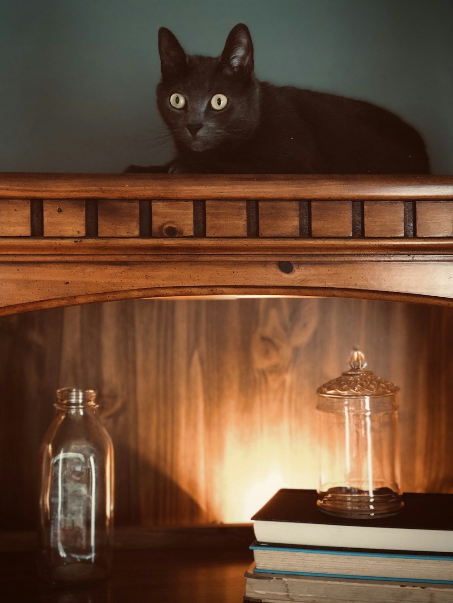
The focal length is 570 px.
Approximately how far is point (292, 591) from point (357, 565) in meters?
0.08

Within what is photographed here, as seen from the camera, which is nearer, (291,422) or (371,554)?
(371,554)

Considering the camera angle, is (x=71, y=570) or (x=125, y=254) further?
(x=71, y=570)

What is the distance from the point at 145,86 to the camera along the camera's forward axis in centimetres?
81

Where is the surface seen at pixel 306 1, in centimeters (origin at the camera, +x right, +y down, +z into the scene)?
(12, -46, 87)

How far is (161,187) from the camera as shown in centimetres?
58

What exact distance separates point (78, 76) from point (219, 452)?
63 centimetres

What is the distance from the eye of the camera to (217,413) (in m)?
0.97

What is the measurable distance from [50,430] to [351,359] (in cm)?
45

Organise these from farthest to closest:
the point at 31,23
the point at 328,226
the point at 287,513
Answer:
the point at 31,23
the point at 287,513
the point at 328,226

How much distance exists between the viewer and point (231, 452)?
96 centimetres

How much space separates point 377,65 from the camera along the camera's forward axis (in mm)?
854

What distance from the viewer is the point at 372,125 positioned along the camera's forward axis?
2.67ft

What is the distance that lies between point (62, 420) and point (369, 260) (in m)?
0.50

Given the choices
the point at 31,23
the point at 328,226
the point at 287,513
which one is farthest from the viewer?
the point at 31,23

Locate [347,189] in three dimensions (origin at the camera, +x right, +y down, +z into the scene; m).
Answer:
(0.12, -0.11, 0.59)

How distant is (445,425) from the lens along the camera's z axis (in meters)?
0.96

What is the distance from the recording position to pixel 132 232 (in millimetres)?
589

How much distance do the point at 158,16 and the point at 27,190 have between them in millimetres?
433

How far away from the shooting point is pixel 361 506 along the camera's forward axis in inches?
30.6

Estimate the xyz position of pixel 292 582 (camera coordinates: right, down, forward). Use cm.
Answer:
(8, 32, 65)

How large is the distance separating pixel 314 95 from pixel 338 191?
31cm

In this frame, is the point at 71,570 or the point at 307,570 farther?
the point at 71,570
